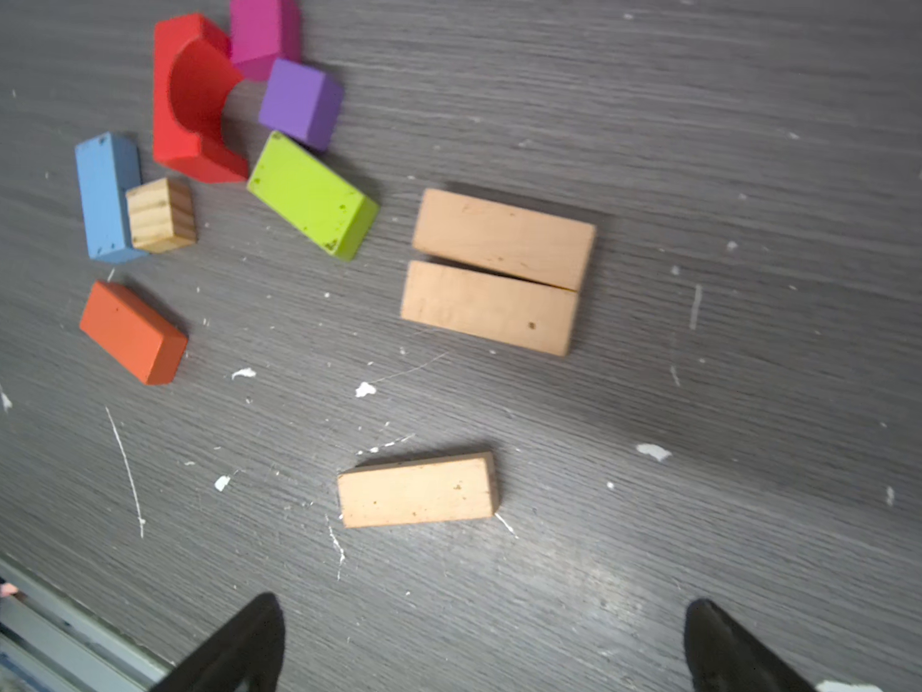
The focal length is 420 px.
Q: To carry something from the blue block at x=107, y=154 over to the magenta block at x=253, y=32, which direction in the camera image does the arm travel, right or left?
A: right
Q: If I'm facing the camera, should I look to my right or left of the blue block at x=107, y=154 to find the purple block at x=303, y=97?
A: left
